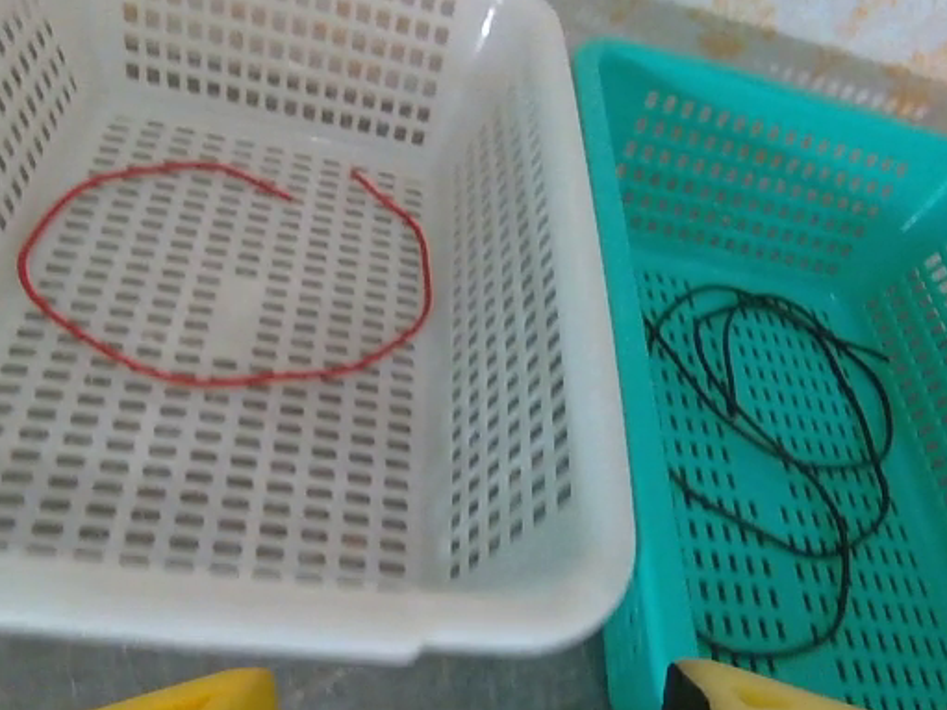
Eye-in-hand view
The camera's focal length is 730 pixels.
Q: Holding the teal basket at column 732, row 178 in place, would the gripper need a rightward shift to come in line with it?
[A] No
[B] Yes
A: B
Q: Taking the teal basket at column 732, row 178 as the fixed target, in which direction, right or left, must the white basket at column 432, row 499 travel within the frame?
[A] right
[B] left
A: A
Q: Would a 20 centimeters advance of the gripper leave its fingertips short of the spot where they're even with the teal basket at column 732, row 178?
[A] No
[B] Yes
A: B
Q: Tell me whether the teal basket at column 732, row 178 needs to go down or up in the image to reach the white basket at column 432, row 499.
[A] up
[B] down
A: B
